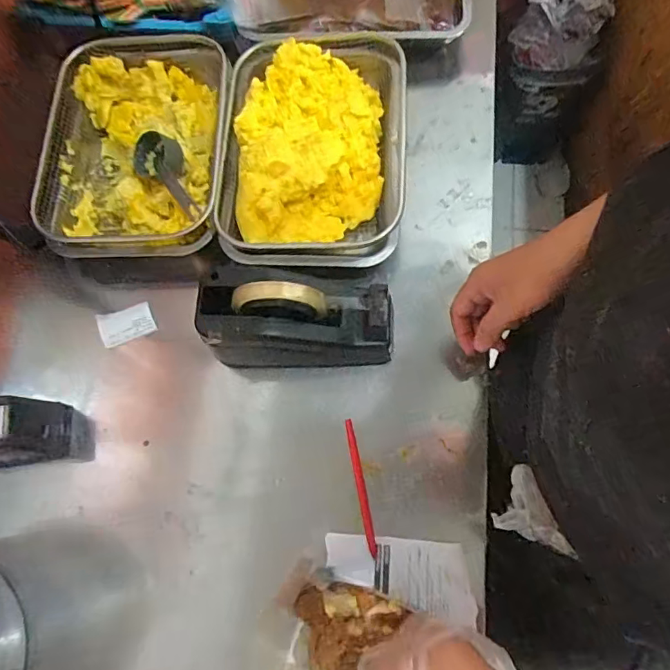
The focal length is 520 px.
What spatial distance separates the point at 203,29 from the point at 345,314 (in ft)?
1.441

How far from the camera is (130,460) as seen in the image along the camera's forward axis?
3.661 ft

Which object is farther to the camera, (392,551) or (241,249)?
(241,249)

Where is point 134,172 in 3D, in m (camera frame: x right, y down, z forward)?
(-0.243, -0.198, 0.630)

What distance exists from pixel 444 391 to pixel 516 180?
3.271ft

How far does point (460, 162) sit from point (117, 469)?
92.1 cm

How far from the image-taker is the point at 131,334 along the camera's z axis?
598 mm

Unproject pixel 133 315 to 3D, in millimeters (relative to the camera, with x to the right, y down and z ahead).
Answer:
(-235, -23, 603)

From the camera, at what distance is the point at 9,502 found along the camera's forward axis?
989mm

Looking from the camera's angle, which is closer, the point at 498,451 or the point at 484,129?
the point at 498,451

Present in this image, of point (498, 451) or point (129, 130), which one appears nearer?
point (498, 451)

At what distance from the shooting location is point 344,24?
0.651 metres

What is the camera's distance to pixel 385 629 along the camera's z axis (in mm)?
466

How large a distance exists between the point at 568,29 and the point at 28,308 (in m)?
1.291

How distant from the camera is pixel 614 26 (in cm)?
117.9

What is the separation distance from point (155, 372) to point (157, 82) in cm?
59.9

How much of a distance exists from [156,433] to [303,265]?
2.375 ft

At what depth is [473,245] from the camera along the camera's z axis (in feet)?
1.982

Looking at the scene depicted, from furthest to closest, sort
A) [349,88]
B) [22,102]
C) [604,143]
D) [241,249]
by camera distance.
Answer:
[604,143] > [22,102] > [349,88] > [241,249]

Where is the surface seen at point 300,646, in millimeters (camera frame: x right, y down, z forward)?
(-33, 296, 492)

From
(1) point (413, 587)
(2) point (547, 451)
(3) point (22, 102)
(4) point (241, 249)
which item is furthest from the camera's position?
(3) point (22, 102)

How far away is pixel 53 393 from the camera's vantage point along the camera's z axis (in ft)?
3.291

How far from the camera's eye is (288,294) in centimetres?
48.5
